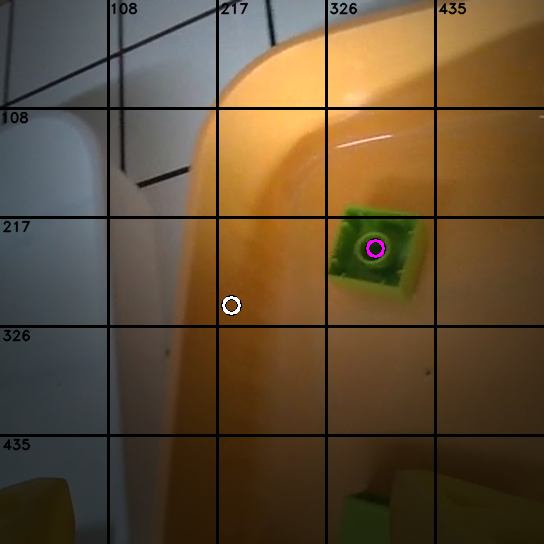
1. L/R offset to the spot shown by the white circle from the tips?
Right 4 millimetres
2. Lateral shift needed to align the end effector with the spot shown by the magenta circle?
Right 62 millimetres
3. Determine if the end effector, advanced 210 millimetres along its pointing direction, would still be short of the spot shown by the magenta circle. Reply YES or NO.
NO
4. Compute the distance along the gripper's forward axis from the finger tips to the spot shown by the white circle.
144 millimetres
